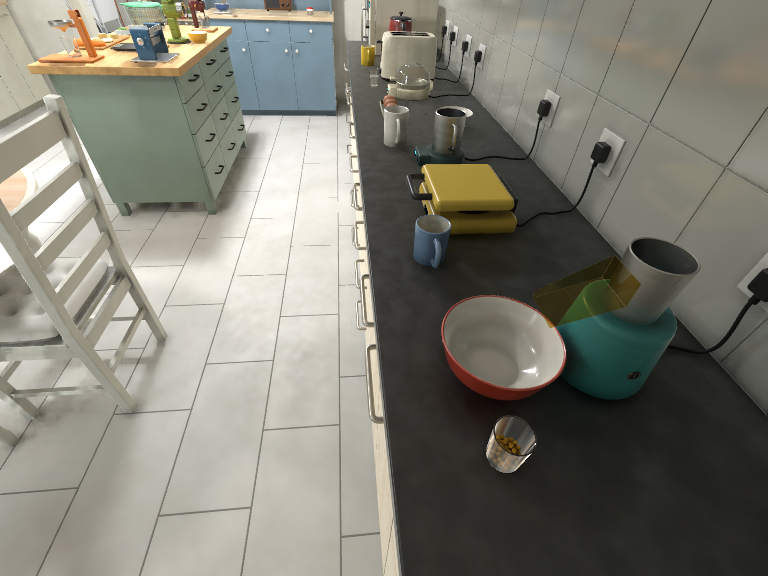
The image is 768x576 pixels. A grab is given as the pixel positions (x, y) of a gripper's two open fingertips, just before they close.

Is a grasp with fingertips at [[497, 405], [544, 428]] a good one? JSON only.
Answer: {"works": false, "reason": "misses"}

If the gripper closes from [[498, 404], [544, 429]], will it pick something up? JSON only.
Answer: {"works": false, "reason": "misses"}

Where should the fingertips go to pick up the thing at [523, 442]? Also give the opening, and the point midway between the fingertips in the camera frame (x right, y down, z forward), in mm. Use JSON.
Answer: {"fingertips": [[482, 428], [535, 465]], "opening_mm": 73, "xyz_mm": [158, 201, 473]}

